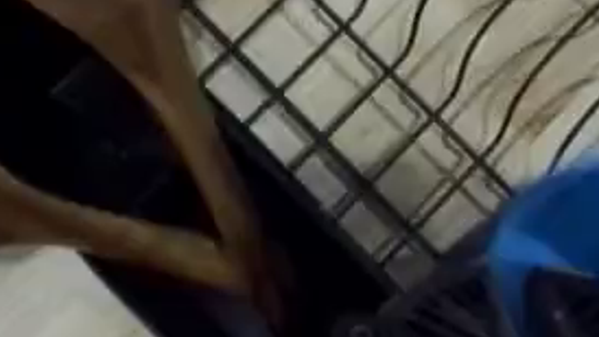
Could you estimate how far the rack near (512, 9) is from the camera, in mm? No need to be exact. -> about 379mm
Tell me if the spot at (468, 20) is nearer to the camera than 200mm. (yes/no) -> no
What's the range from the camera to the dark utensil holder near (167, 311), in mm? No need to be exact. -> about 229mm
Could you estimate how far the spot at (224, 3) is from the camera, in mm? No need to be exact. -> about 366mm
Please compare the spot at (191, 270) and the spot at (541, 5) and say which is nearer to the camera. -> the spot at (191, 270)
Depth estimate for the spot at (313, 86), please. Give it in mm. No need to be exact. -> about 362mm
